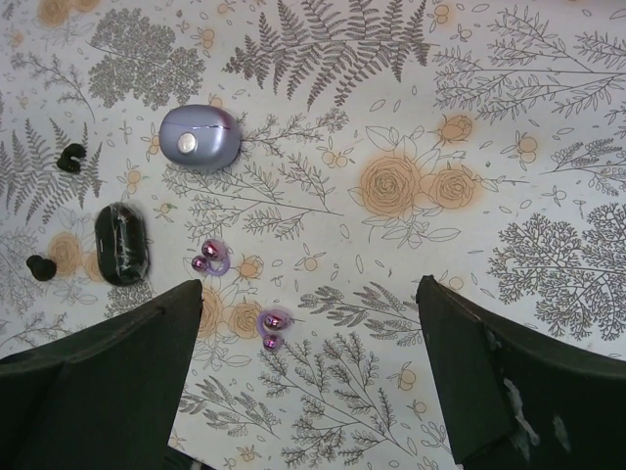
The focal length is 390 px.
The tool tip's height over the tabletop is 12.0 cm.
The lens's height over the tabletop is 26.4 cm.
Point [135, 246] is 1.6 cm above the tabletop.
